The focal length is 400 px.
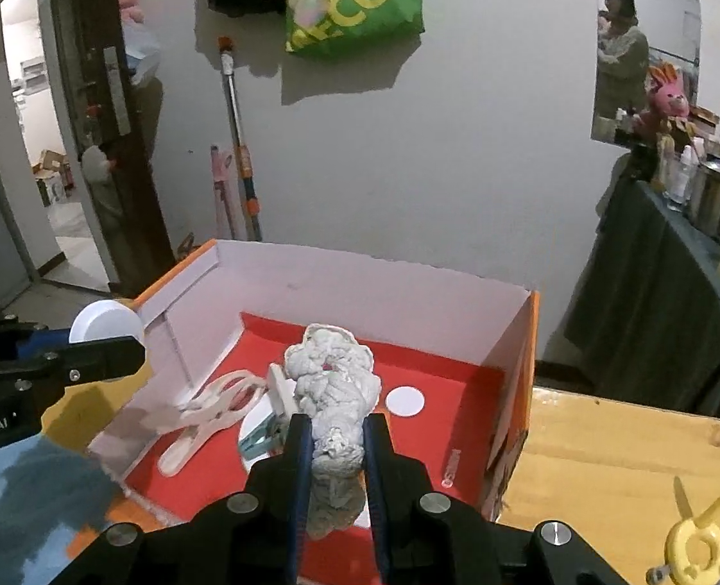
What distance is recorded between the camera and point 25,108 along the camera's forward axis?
10.302 ft

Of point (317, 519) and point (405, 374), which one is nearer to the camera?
point (317, 519)

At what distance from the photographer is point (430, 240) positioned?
1157 millimetres

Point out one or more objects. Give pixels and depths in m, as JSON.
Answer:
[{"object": "wooden table", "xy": [595, 449], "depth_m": 0.275}]

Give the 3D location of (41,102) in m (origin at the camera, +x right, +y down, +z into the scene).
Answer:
(-3.880, -2.516, 3.313)

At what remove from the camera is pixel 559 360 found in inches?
48.72

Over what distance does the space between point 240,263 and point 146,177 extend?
74.7 centimetres

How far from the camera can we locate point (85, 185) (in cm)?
147.7

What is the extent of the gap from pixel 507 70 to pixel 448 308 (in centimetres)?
81.4

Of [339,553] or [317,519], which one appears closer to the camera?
[317,519]

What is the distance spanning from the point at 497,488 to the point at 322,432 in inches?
5.68

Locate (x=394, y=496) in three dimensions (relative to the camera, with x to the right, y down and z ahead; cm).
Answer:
(0.8, 4.4, 7.8)

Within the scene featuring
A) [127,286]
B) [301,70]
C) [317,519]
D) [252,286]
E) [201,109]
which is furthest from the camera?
[127,286]

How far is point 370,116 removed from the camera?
100.0 cm

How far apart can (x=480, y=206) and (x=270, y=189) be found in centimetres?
65.0

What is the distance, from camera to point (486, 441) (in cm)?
28.2

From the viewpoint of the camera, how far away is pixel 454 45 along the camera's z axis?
2.694 ft

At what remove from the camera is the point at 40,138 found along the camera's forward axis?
341.4cm
